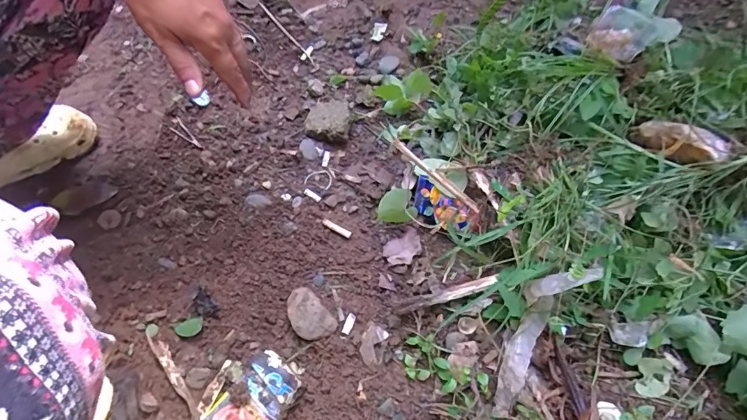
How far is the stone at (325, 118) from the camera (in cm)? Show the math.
Edge pixels: (305, 119), (351, 119)
Physical span ≈ 6.8 cm
Span in the image = 351 − 305 = 46 px
Focal length ≈ 410 px
Distance from the camera = focal length × physical span ÷ span in the image = 410 × 6.8 ÷ 46 = 60.6 cm
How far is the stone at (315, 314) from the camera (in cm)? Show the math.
Edge pixels: (292, 290), (329, 335)
Physical span ≈ 6.5 cm
Span in the image = √((329 − 292)² + (335 − 290)²) = 58 px
Distance from the camera = focal length × physical span ÷ span in the image = 410 × 6.5 ÷ 58 = 45.9 cm
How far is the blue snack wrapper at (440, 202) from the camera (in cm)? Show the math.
Edge pixels: (414, 187), (466, 227)
Physical span ≈ 8.0 cm
Span in the image = √((466 − 414)² + (227 − 187)²) = 66 px
Distance from the camera = focal length × physical span ÷ span in the image = 410 × 8.0 ÷ 66 = 49.7 cm
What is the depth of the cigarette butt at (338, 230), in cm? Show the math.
Edge pixels: (321, 220), (351, 236)
Physical span ≈ 4.3 cm
Span in the image = √((351 − 321)² + (236 − 220)²) = 34 px
Distance from the camera = focal length × physical span ÷ span in the image = 410 × 4.3 ÷ 34 = 51.9 cm
